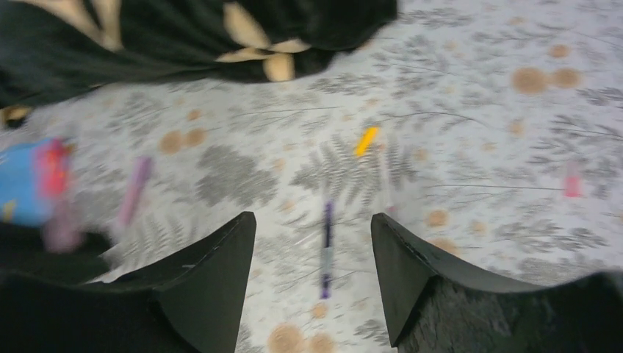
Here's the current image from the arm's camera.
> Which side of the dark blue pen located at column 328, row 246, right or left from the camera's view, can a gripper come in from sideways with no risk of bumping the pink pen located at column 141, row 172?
right
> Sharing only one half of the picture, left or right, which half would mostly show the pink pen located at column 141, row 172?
left
